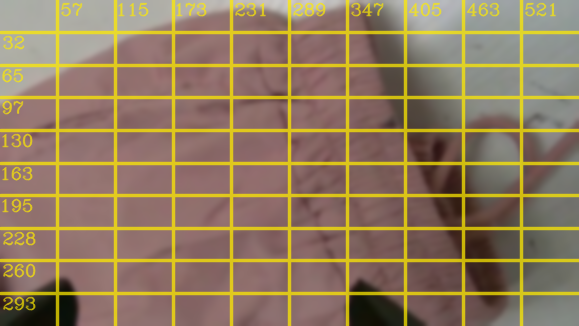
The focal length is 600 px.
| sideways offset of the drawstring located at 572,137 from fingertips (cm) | right 14.0 |
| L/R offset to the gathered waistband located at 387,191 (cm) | right 6.8 |
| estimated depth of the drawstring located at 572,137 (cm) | 23.6 |
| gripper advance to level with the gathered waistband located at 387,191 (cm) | 8.1 |
